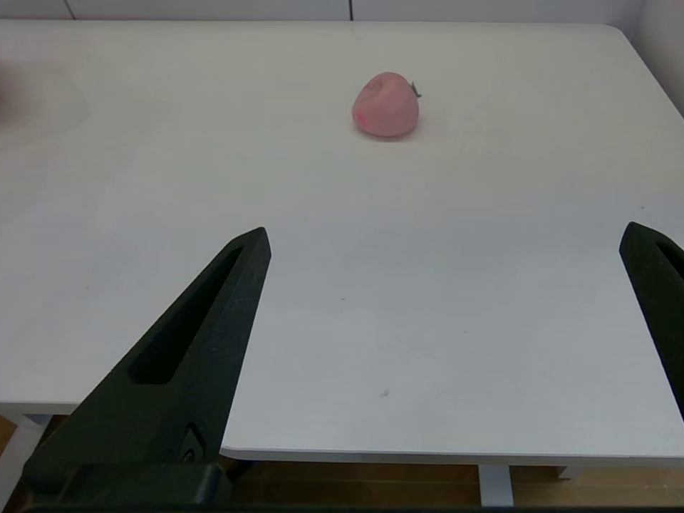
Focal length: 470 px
Quick one: is the peach located at (385, 103) under 0.034 m wide?
A: Yes B: No

B

